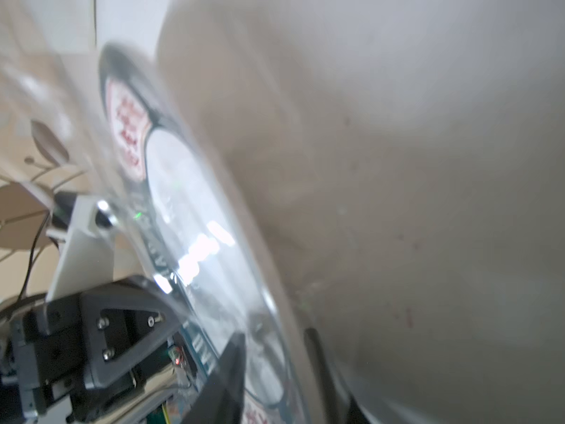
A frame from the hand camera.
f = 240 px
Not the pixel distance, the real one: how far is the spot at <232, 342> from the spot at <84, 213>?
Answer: The Euclidean distance from the spot at <232, 342> to the spot at <84, 213> measures 20.7 cm.
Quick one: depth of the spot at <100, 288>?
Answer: Measured from the camera, the spot at <100, 288> is 19.1 cm away.
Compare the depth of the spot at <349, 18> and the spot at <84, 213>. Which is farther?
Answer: Ranking the spot at <349, 18> and the spot at <84, 213> by depth, the farther comes out as the spot at <84, 213>.
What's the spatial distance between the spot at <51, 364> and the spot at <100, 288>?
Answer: From the spot at <51, 364> to the spot at <100, 288> it is 5.3 cm.
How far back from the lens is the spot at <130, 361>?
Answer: The distance between the lens and the spot at <130, 361> is 17.9 cm.
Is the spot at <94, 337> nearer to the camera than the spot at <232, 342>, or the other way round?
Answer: Of the spot at <232, 342> and the spot at <94, 337>, nearest the camera position is the spot at <232, 342>.
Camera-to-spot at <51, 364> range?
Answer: The z-distance from the camera to the spot at <51, 364> is 16.3 cm.
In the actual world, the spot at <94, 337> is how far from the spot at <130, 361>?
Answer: Taking depth into account, the spot at <94, 337> and the spot at <130, 361> are 3.6 cm apart.
